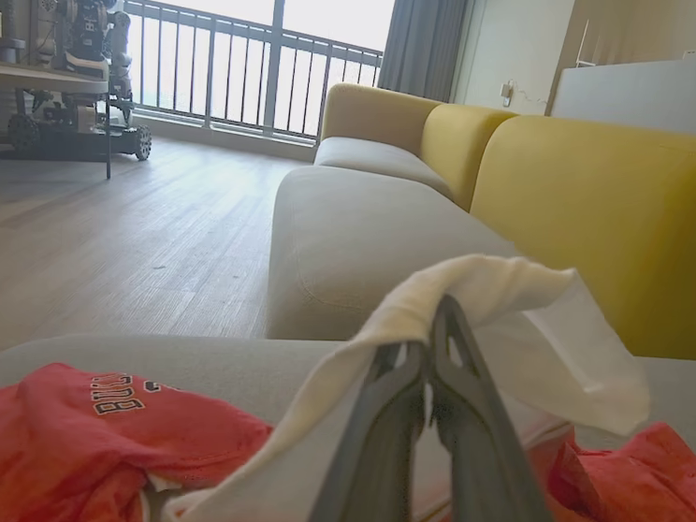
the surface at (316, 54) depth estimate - 10.5ft
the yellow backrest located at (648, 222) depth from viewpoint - 2.3ft
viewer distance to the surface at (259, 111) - 11.0ft
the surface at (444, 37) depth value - 9.9ft
